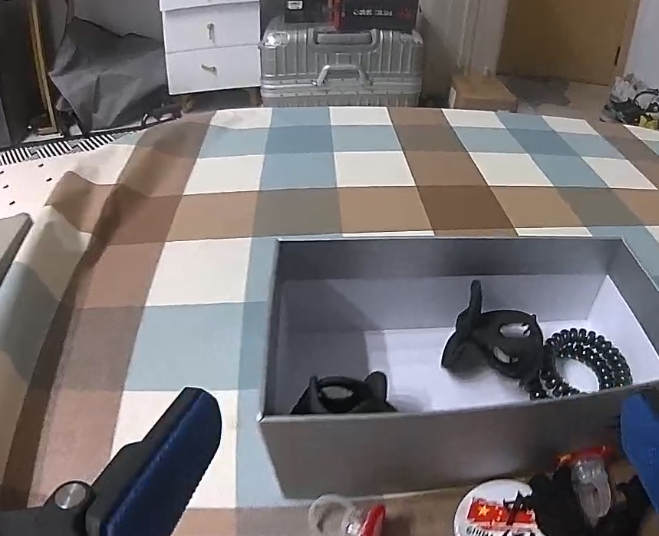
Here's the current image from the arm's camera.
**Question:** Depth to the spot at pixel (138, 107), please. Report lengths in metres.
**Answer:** Approximately 1.544 m.

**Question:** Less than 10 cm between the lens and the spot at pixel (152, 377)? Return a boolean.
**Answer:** False

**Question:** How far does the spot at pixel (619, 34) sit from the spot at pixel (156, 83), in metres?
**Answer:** Approximately 2.121 m.

